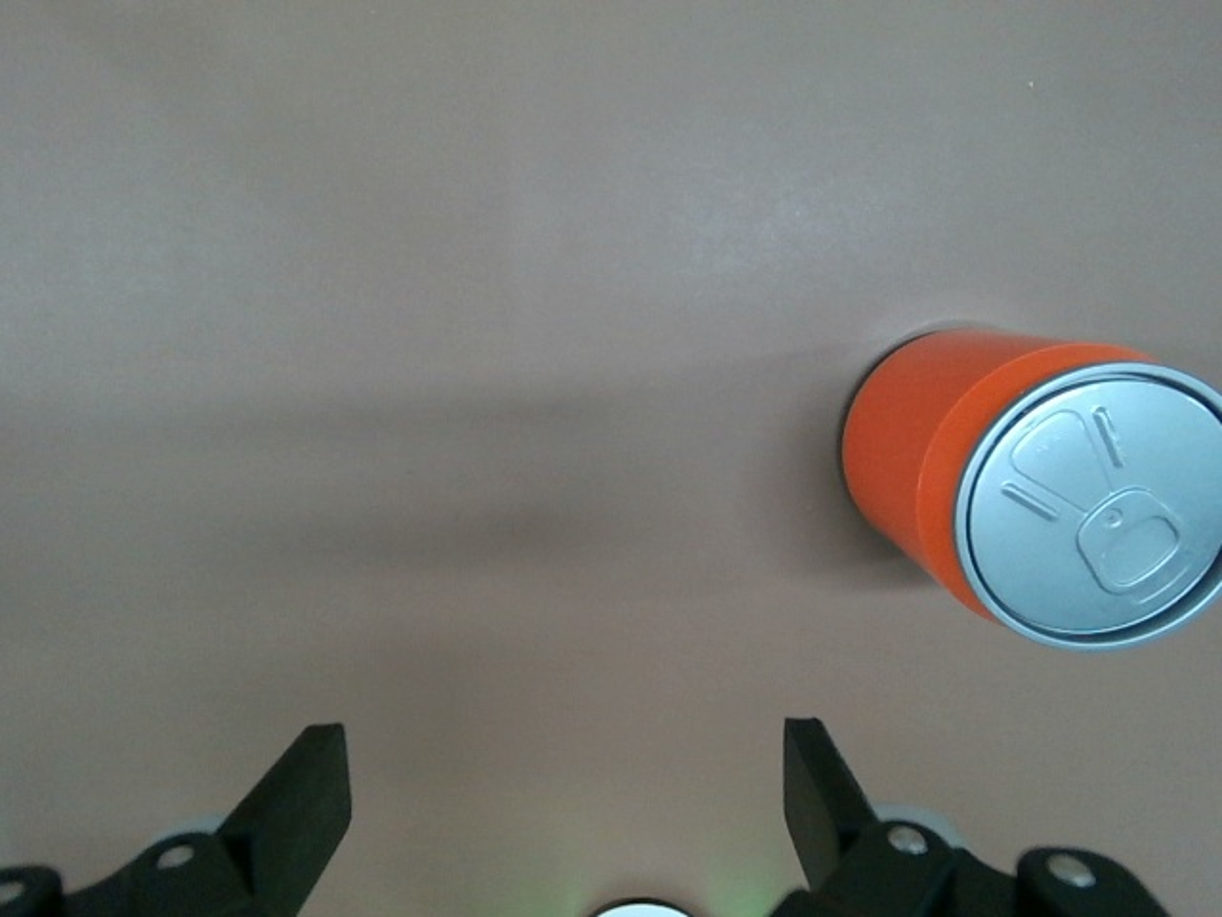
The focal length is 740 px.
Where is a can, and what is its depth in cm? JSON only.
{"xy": [1041, 469], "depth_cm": 40.0}
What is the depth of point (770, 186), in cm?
56.2
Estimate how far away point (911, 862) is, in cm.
9.9
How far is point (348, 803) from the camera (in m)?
0.162
